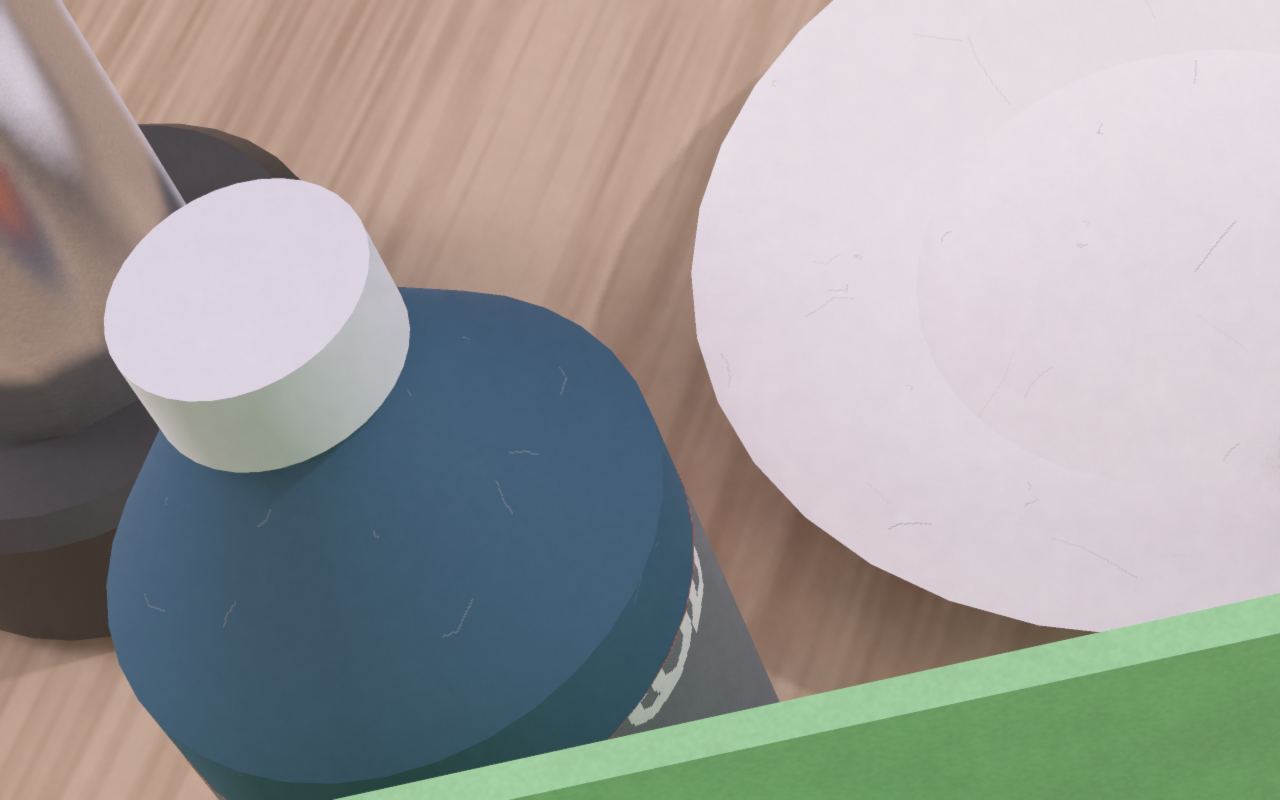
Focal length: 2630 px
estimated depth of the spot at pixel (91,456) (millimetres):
427
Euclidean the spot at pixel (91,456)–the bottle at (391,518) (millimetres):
155
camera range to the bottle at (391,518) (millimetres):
285
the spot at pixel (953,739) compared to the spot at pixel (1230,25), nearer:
spot at pixel (953,739)
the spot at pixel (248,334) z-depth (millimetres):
274
